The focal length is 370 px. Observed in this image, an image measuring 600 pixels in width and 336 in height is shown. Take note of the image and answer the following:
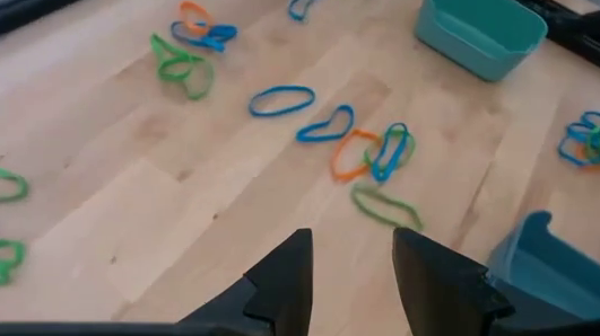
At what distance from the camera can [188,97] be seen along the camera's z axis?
0.388 metres

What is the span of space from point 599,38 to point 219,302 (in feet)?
2.332

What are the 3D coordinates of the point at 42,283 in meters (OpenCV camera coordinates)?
(-0.191, 0.086, 0.275)

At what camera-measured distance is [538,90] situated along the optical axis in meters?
0.484

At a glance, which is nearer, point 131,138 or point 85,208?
point 85,208

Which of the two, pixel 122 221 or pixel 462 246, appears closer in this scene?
pixel 122 221

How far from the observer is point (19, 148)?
33.0 centimetres

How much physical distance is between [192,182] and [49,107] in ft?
0.512

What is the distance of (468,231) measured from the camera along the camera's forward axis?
1.153 ft

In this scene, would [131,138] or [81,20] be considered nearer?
[131,138]

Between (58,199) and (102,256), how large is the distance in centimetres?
6.6

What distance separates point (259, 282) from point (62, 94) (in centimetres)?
38.2

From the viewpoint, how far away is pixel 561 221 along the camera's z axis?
0.375 m

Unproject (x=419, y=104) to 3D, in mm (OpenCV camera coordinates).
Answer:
(143, -76, 435)

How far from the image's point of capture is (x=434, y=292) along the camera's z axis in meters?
0.074

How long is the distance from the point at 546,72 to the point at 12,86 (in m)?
0.644

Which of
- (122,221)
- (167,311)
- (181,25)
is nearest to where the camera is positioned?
(167,311)

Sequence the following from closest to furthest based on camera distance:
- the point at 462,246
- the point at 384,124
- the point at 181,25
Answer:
1. the point at 462,246
2. the point at 384,124
3. the point at 181,25

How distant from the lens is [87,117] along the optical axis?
356mm

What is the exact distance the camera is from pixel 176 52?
1.364 feet

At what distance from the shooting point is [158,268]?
29.2cm

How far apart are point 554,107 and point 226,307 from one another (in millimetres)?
549

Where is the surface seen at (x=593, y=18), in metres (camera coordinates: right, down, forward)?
(0.422, -0.215, 0.511)
